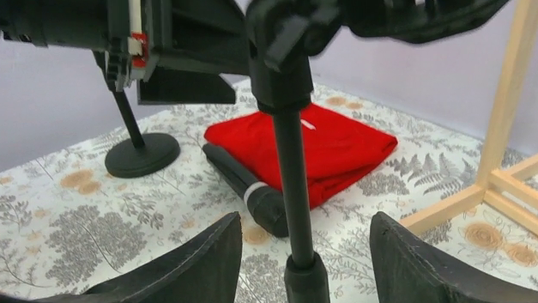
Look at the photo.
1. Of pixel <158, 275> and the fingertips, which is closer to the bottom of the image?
Pixel <158, 275> is nearer the bottom of the image than the fingertips.
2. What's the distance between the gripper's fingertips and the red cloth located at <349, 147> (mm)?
Looks like 369 mm.
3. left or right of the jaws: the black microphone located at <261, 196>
Left, I think.
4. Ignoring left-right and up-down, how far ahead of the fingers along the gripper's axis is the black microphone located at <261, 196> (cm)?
The black microphone located at <261, 196> is 16.9 cm ahead.
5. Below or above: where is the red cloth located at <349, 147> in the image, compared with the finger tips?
In the image, the red cloth located at <349, 147> is above the finger tips.
